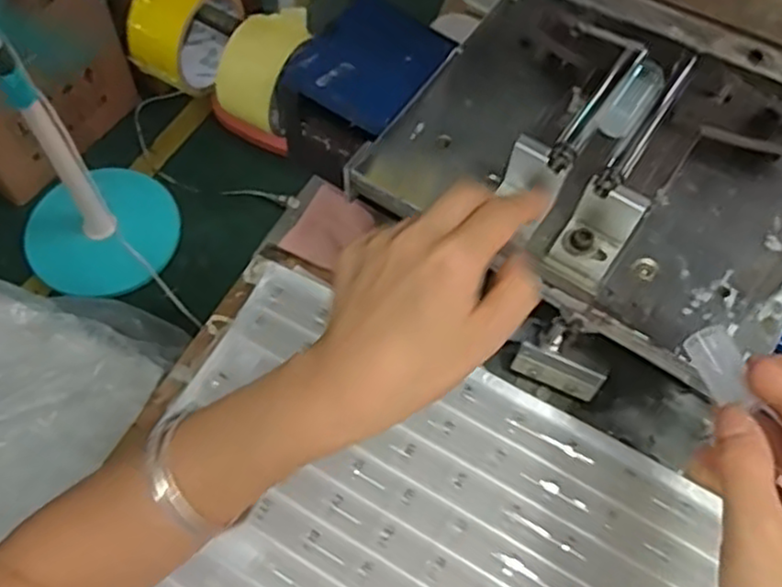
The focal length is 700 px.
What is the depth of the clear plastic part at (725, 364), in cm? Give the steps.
Endpoints: (704, 328), (752, 412)
Physical size ≈ 4.2 cm
Size in the image = sqrt((752 - 704)^2 + (412 - 328)^2) = 97 px
Depth = focal length * physical size / size in the image = 700 * 4.2 / 97 = 30.3 cm
